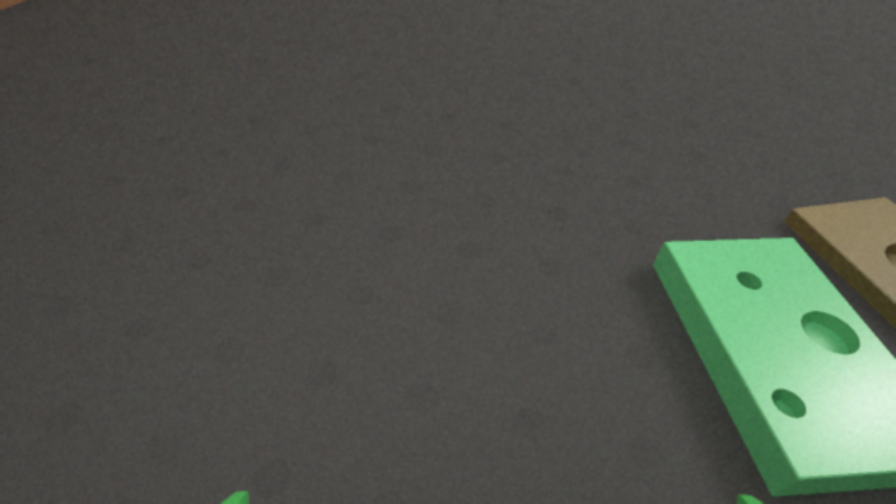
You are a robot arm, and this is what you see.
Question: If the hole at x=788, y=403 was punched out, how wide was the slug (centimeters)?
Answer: 1.0

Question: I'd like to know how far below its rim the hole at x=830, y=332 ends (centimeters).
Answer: 0.7

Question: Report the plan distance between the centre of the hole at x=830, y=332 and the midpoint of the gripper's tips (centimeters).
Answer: 14.5

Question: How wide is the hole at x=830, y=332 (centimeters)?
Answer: 1.9

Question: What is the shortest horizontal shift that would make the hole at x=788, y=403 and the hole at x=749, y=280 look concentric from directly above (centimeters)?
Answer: 5.3

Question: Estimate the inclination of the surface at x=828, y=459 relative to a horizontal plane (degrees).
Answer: 0

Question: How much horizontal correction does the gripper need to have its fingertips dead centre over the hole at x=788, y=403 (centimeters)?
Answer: 10.7

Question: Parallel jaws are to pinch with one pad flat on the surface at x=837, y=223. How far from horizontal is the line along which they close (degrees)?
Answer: 90

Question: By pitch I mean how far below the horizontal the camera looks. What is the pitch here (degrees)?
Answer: 45

